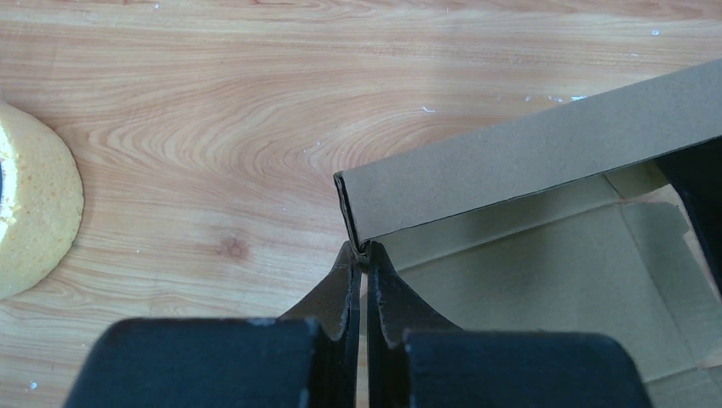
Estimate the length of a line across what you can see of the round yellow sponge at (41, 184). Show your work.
Real span ≈ 8.3 cm
Opposite edges: (41, 123), (41, 279)
Span in the image = 279 − 123 = 156 px
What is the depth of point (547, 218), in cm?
18.4
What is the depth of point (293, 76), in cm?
20.1
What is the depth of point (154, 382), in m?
0.030
